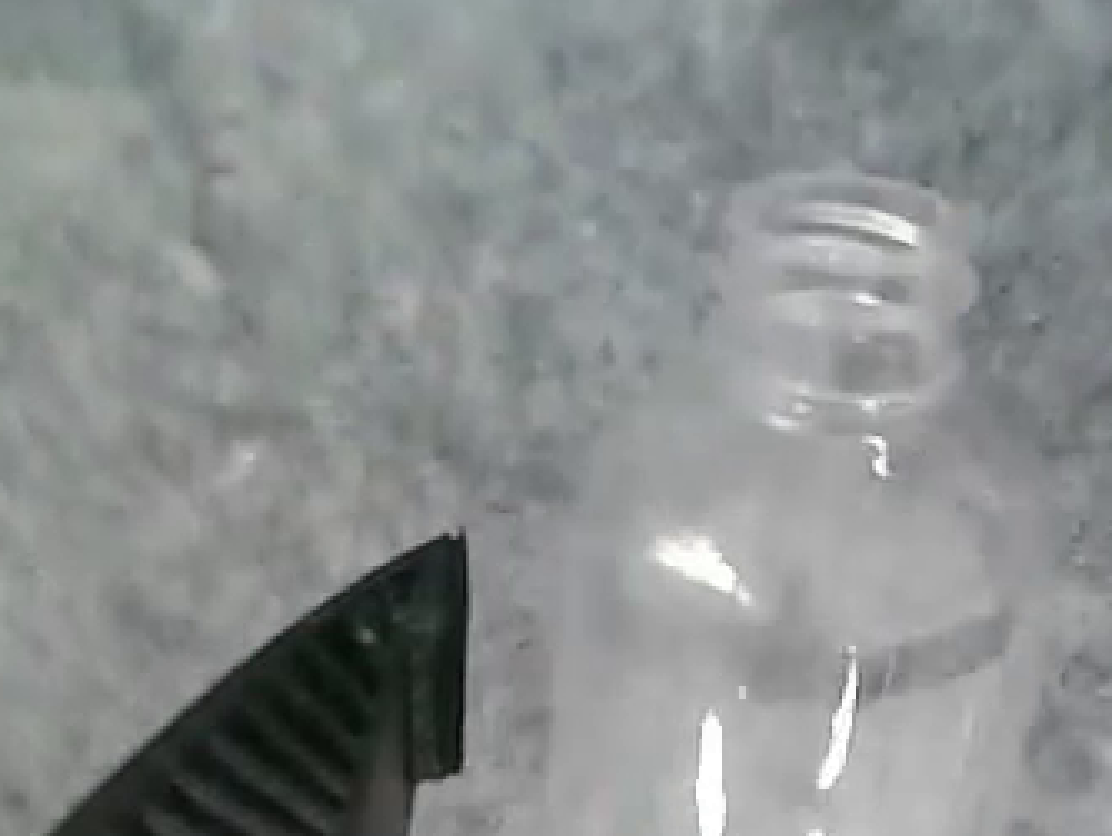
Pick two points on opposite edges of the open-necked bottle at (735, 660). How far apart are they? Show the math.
Physical span ≈ 4.9 cm
Endpoints: (557, 655), (1037, 669)
Span in the image = √((1037 − 557)² + (669 − 655)²) = 480 px
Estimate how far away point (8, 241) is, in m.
0.14
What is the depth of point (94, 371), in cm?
14.4
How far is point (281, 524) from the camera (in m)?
0.15
